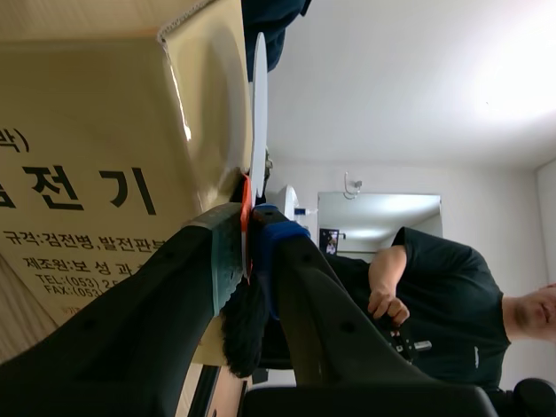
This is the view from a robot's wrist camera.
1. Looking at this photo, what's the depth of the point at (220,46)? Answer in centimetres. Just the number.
13.9
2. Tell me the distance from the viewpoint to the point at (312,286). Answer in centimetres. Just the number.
7.7
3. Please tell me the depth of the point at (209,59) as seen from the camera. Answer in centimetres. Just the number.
12.7
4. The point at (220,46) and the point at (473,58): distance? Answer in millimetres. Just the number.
1523
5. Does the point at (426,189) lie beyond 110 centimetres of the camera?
yes
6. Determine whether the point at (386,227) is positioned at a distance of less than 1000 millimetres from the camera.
no
